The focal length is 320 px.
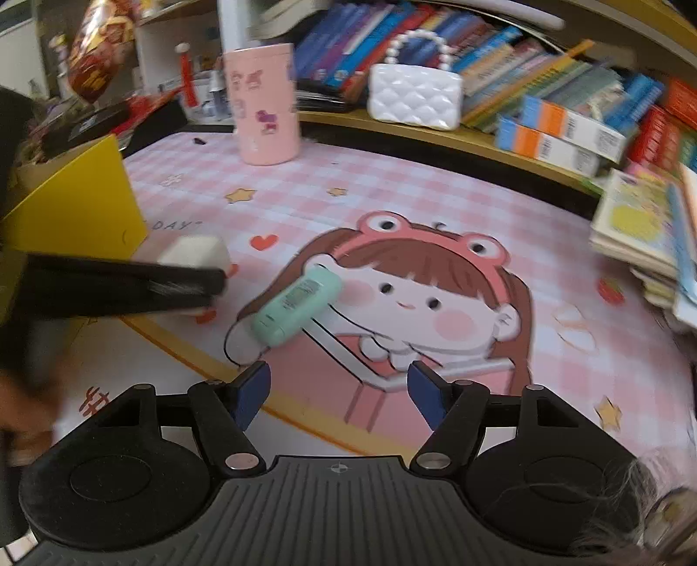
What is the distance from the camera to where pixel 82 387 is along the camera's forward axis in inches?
6.91

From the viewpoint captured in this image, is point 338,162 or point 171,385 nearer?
point 171,385

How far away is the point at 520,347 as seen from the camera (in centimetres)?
19.8

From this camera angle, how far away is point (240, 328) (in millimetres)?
217

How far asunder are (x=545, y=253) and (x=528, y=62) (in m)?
0.280

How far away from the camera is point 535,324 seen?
211 mm

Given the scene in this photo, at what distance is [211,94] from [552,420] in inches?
29.63

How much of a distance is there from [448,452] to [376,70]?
1.477ft

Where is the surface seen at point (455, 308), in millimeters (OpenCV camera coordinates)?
(86, 14, 226)

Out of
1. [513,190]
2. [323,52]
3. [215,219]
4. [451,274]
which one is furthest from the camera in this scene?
[323,52]

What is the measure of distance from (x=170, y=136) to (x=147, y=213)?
355mm

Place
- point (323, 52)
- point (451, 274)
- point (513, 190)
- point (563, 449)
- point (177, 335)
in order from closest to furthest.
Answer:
1. point (563, 449)
2. point (177, 335)
3. point (451, 274)
4. point (513, 190)
5. point (323, 52)

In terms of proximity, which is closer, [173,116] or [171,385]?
[171,385]

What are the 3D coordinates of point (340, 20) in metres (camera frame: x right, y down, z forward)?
(0.006, -0.428, 0.387)

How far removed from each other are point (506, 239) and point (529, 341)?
0.124 meters

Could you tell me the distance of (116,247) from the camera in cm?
25.6

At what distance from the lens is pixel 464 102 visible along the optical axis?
0.384 m

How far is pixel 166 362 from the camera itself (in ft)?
0.643

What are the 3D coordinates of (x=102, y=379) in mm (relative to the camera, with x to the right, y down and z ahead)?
(-168, 65, 182)

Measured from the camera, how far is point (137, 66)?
648 millimetres

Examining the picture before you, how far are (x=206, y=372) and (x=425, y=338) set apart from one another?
0.472 ft

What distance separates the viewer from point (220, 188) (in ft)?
1.205

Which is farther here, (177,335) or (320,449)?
(177,335)
